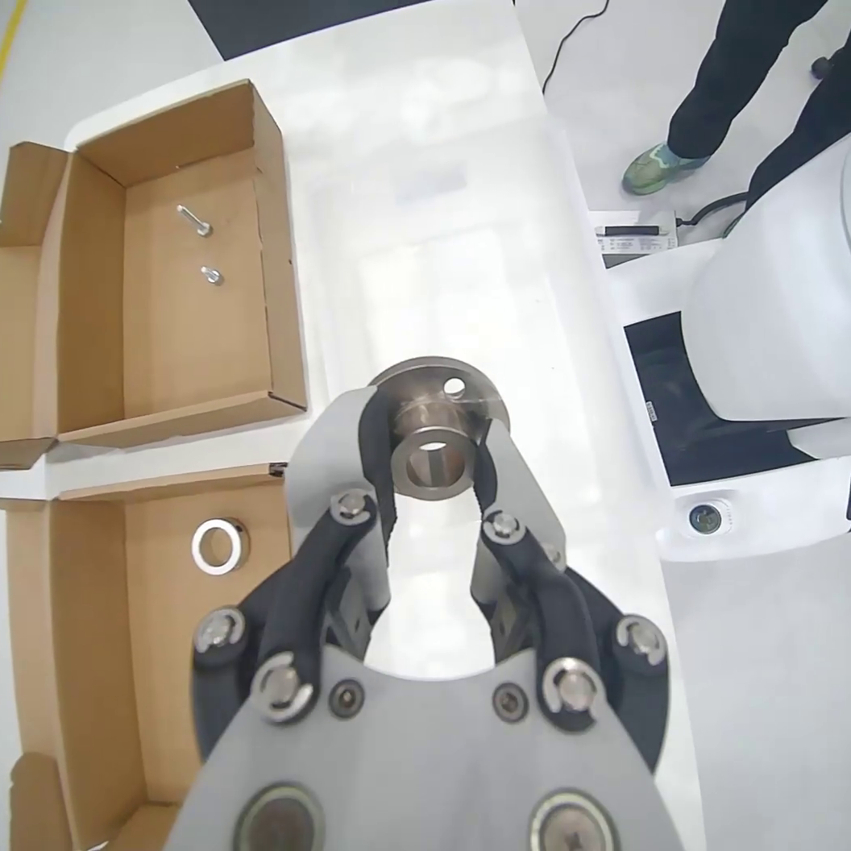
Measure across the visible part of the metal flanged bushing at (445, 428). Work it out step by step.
Physical size: about 5.0 cm
Endpoints: (430, 357), (460, 492)
Apparent size = sqrt((460 - 430)^2 + (492 - 357)^2) = 138 px
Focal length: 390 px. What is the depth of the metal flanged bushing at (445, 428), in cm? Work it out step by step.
Distance from the camera = focal length * physical size / apparent size = 390 * 5.0 / 138 = 14.1 cm
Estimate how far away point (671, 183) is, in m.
1.10
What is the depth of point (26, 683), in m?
0.43
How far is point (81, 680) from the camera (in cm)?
31.9
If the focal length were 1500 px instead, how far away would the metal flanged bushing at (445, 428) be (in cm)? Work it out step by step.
Distance from the camera = focal length * physical size / apparent size = 1500 * 5.0 / 138 = 54.3 cm
